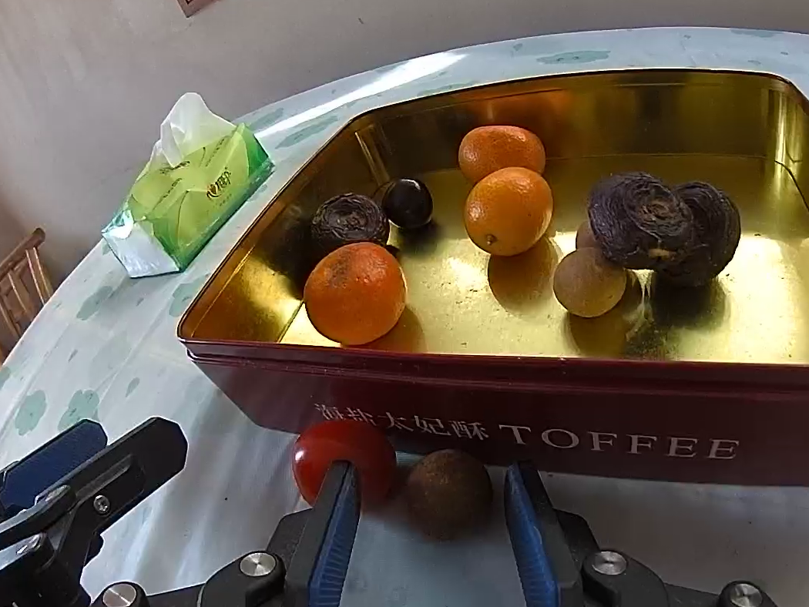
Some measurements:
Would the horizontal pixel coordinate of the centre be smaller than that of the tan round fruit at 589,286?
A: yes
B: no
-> A
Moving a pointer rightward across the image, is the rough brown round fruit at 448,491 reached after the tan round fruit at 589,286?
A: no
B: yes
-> A
